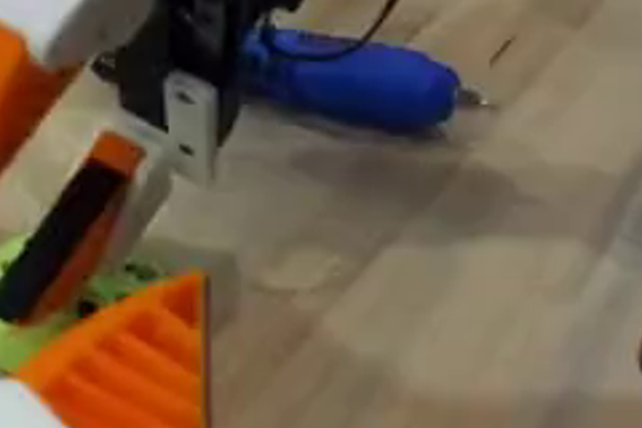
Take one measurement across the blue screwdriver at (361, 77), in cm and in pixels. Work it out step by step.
Physical span: about 4.7 cm
Opposite edges: (352, 124), (368, 43)
Span in pixels = sqrt((368 - 352)^2 + (124 - 43)^2) = 83 px
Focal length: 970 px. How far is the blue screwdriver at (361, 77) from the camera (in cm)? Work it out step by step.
Distance from the camera = focal length * physical span / span in pixels = 970 * 4.7 / 83 = 54.9 cm
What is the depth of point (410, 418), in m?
0.39
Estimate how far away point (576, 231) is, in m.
0.50
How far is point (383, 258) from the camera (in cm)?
47.8
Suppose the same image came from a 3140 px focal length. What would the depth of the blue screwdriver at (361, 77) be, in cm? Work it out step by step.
Distance from the camera = focal length * physical span / span in pixels = 3140 * 4.7 / 83 = 177.8 cm
